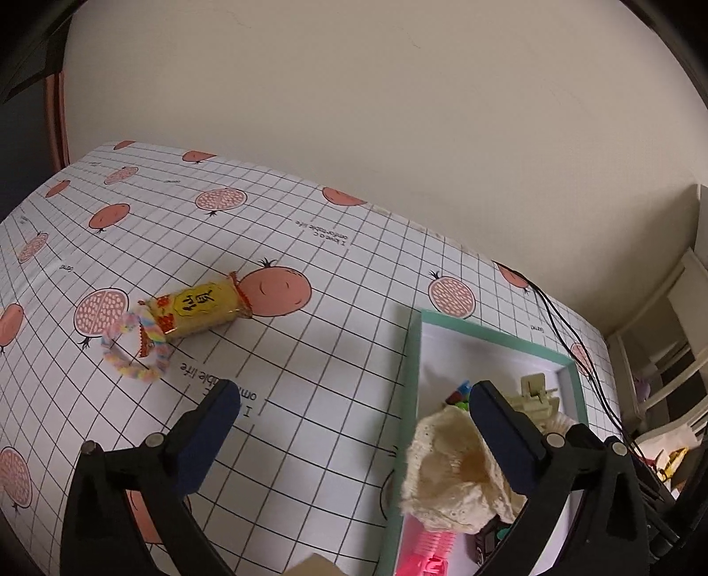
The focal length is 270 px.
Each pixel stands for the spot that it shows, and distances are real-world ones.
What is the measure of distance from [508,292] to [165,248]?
1.460 ft

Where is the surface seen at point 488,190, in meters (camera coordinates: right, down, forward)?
(0.208, -0.176, 0.354)

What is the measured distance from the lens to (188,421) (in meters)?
0.070

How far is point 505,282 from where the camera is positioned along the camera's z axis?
0.360 m

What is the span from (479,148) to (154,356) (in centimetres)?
46.0

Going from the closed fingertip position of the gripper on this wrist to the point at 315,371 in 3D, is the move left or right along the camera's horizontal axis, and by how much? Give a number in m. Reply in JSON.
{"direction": "left", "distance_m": 0.029}

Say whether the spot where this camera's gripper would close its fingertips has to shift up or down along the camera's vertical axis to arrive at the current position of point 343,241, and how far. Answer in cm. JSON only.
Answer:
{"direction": "up", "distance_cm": 11.0}

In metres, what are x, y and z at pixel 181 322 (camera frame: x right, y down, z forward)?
(-0.130, 0.013, 0.176)

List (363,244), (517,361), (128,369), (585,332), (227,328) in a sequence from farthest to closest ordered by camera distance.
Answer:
(585,332) → (363,244) → (517,361) → (227,328) → (128,369)

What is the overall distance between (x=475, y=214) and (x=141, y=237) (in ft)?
1.556

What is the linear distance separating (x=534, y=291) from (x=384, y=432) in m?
0.346

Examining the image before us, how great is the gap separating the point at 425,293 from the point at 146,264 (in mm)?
309

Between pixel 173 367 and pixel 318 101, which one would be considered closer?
pixel 173 367

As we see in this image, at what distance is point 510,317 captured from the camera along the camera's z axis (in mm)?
314

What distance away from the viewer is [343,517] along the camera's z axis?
0.142m

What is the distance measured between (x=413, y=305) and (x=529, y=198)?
27.7 centimetres

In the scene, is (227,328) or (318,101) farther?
(318,101)

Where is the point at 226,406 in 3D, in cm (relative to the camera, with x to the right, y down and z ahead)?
(-4.7, 3.8, 8.9)

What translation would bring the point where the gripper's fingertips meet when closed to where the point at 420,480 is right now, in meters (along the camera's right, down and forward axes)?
(0.041, 0.071, 0.005)

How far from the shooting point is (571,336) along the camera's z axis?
330mm

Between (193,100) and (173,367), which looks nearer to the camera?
(173,367)

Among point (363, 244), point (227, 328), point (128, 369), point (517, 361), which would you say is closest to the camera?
point (128, 369)

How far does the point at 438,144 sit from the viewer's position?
0.334 m

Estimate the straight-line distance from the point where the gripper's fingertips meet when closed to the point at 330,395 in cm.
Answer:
7.8

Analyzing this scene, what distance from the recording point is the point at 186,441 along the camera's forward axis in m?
0.062

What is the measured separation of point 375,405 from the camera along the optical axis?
7.97 inches

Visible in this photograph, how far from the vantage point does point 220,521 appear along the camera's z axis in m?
0.119
